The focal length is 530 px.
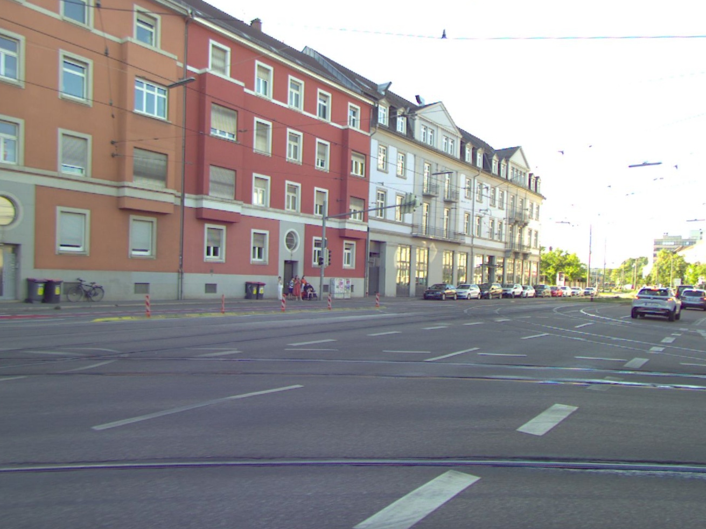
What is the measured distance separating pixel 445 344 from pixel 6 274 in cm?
1991

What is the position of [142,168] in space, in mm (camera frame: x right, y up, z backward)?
(-10609, 4637, -26217)

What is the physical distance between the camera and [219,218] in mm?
30955

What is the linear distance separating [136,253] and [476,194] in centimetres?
4404

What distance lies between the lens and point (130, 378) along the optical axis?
687 centimetres

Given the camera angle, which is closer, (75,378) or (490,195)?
(75,378)

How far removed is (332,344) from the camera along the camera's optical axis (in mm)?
11071

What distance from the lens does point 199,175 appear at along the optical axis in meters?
29.1

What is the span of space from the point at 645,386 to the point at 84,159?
24.4 meters

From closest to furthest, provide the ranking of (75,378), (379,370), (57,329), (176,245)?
(75,378), (379,370), (57,329), (176,245)

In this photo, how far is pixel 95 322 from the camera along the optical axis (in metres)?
13.6

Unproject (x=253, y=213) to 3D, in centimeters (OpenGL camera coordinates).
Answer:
(-630, 307, -3326)

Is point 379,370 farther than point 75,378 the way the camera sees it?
Yes

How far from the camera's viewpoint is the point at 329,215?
39.3 meters

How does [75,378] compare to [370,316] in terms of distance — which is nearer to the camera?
[75,378]

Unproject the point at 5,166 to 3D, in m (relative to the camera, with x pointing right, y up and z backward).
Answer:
(-14.55, 3.98, -21.40)

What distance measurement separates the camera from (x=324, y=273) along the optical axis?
128 feet

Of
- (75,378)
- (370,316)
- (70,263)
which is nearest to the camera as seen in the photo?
(75,378)

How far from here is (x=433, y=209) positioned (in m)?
53.1

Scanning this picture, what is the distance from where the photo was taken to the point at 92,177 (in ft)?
80.4

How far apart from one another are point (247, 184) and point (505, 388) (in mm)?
27810

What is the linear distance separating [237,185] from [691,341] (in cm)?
2391

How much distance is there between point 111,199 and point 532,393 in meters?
23.7
